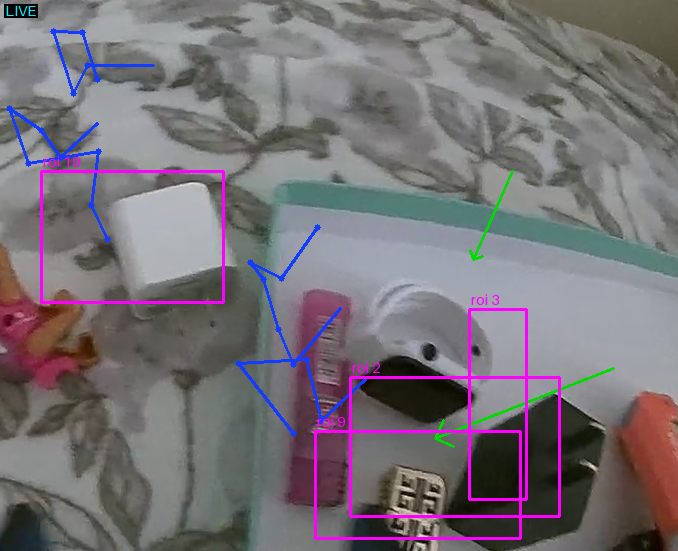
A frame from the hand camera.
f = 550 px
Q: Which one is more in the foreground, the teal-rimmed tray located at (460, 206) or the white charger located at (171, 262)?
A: The white charger.
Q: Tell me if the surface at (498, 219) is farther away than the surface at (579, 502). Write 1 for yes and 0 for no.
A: 1
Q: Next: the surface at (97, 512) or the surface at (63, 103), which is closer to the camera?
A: The surface at (97, 512).
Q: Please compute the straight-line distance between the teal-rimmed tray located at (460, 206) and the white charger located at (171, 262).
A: 123 mm.
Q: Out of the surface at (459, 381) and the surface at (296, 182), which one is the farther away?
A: The surface at (296, 182).
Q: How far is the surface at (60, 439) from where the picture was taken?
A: 173 mm.
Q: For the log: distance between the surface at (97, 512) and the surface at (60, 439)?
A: 32 mm.
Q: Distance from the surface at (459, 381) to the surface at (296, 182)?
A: 98 mm.
